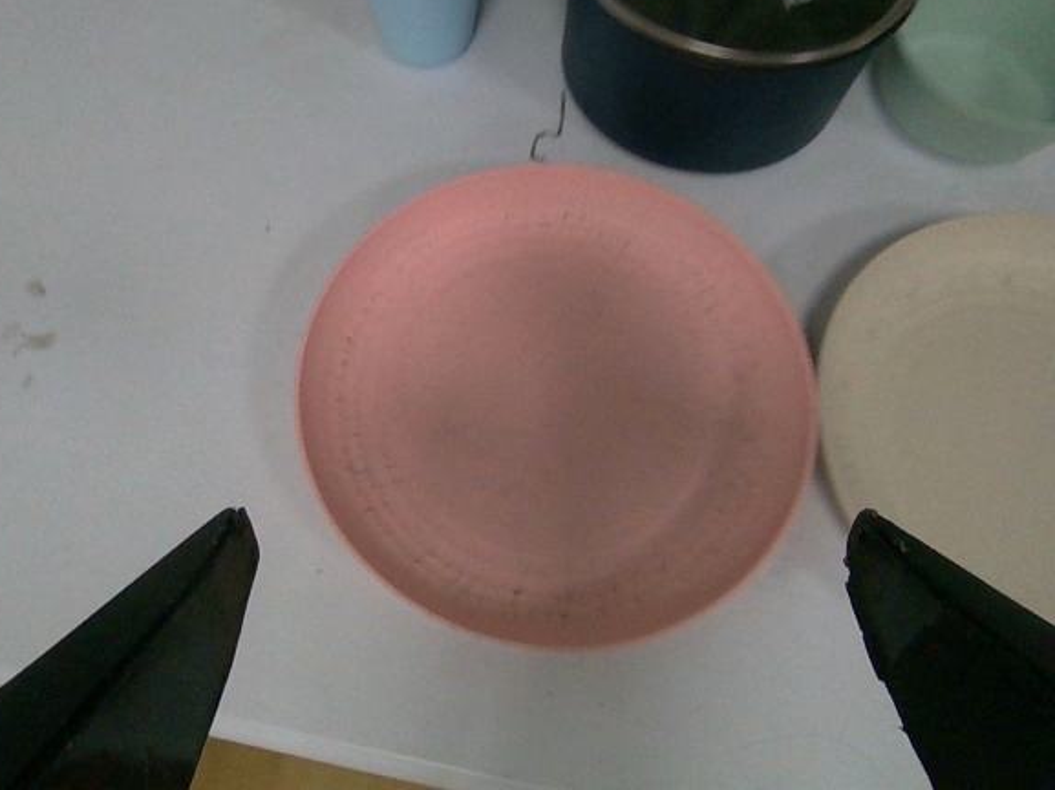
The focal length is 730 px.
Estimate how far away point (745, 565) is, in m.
0.295
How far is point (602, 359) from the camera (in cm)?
37.8
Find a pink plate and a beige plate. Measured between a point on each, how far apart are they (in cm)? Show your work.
Pink plate: pixel (556, 383), depth ≈ 37.1 cm
Beige plate: pixel (938, 346), depth ≈ 37.5 cm
Difference across the image ≈ 20.0 cm
Depth difference = 37.5 - 37.1 = 0.4 cm
Straight-line distance = sqrt(difference across the image^2 + depth difference^2) = sqrt(20.0^2 + 0.4^2) = 20.0 cm
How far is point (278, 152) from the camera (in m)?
0.452
